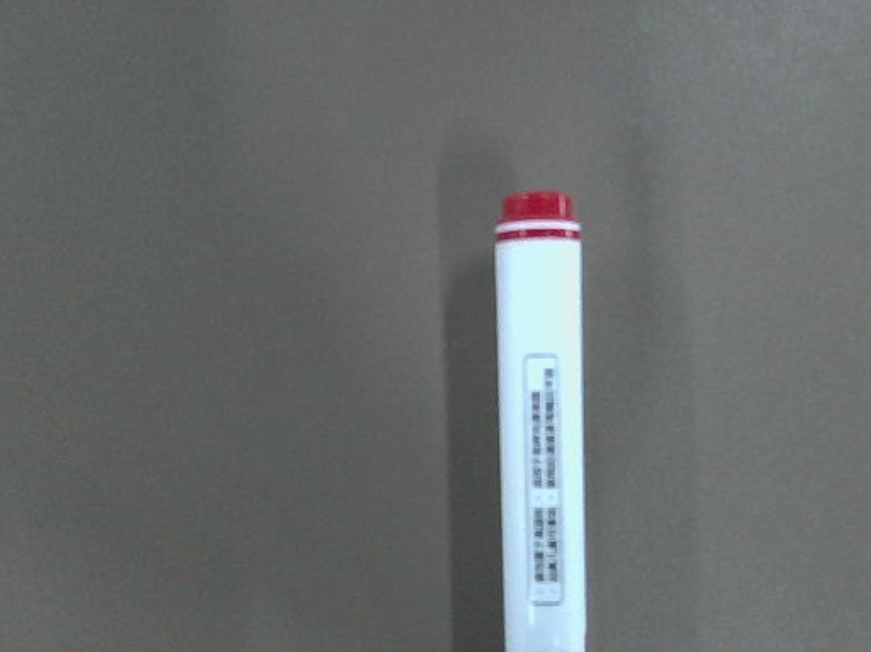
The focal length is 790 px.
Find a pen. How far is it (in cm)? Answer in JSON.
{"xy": [537, 233], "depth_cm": 14.7}
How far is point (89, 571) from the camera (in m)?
0.18
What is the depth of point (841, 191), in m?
0.19
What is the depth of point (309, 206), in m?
0.18
